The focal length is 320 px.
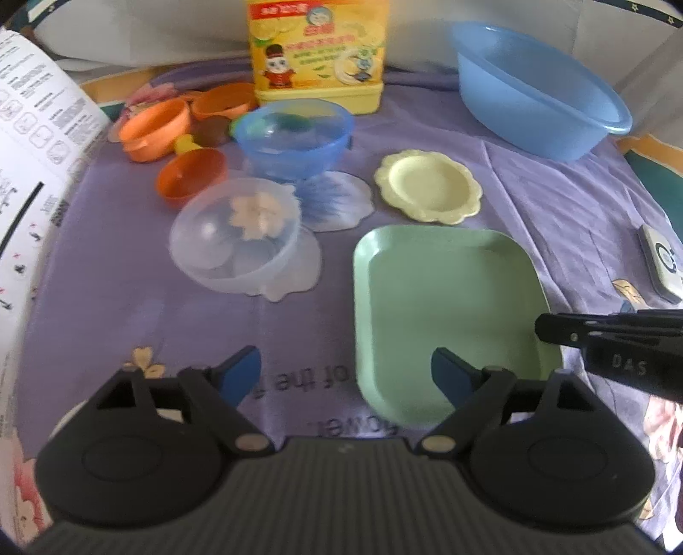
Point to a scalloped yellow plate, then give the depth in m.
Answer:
(429, 186), 0.274 m

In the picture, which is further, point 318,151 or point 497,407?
point 318,151

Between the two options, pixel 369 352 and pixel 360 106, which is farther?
pixel 360 106

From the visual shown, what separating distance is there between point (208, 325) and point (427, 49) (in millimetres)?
456

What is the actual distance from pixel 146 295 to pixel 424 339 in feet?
0.674

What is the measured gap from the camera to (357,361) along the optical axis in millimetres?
175

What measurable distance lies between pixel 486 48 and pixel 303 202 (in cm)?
39.1

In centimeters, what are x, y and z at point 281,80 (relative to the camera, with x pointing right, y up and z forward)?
(-6.7, 20.9, 29.2)

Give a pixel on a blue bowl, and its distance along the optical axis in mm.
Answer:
(295, 137), 302 mm

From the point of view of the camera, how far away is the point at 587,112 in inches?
12.66

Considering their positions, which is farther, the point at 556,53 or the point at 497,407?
the point at 556,53

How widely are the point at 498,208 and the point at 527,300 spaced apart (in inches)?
4.00

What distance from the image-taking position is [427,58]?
37.6 cm

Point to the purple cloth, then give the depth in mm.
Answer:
(128, 308), 204 mm

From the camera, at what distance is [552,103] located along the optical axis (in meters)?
0.224

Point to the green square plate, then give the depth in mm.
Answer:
[444,308], 204 mm

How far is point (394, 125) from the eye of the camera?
1.087 feet

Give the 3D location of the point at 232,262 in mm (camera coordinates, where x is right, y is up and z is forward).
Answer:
(-84, 8, 228)

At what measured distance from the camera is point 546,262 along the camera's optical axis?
0.762 feet

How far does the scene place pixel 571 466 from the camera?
0.042m

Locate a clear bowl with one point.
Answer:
[235, 241]

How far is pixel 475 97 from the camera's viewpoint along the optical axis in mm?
318
